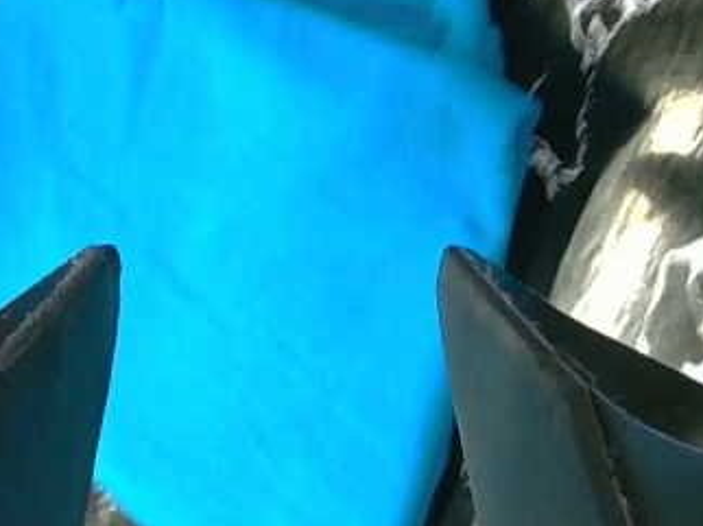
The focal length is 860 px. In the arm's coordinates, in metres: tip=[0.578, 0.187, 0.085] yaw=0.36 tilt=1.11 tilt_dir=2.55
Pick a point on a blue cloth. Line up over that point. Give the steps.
Blue cloth: at (280, 138)
Spot straight below the gripper: (515, 225)
Error right in the image ≈ -0.051 m
Error up in the image ≈ 0.020 m
Image right, in the arm's axes = (cos(yaw), sin(yaw)) = (cos(0.36), sin(0.36)) = (0.936, 0.352)
Image up, in the arm's axes = (-sin(yaw), cos(yaw)) = (-0.352, 0.936)
Move = error right × image right + error up × image up = -0.051 × (0.936, 0.352) + 0.020 × (-0.352, 0.936) = (-0.055, 0.001) m
New position = tip + move = (0.578, 0.187) + (-0.055, 0.001) = (0.523, 0.188) m
Length of the move = √((-0.055)² + 0.001²) = 0.055 m
Lined up to begin with (within 0.02 m)? 0.055 ≥ 0.02, so no
